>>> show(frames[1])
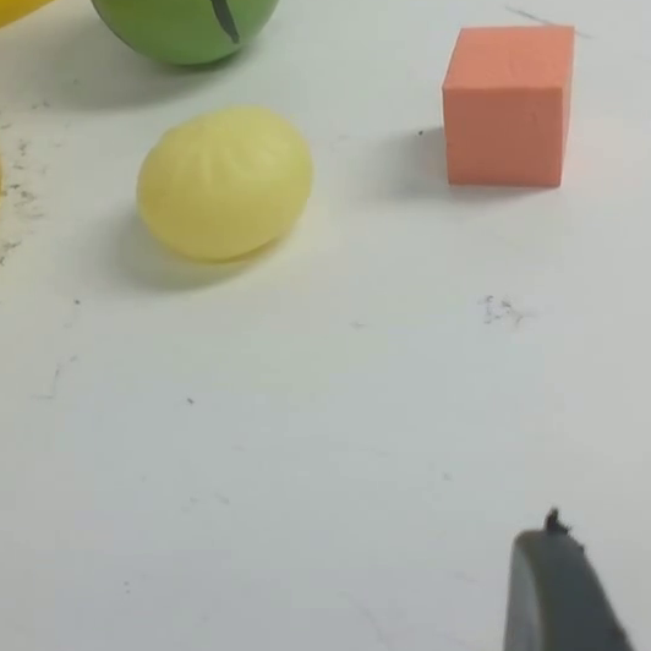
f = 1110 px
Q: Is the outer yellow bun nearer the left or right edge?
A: left
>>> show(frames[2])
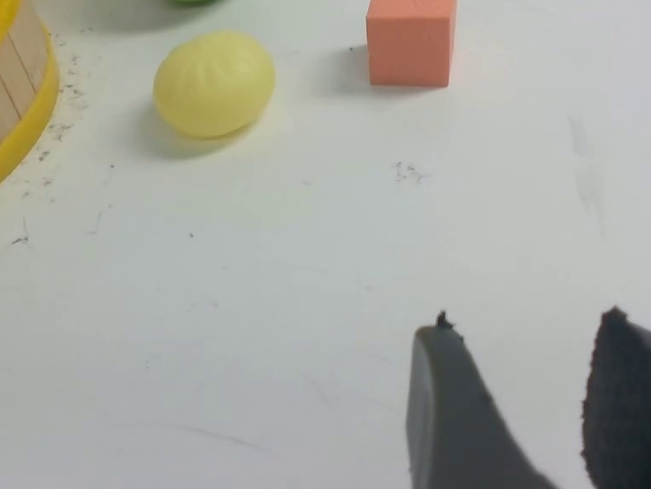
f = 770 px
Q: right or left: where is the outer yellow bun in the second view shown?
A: left
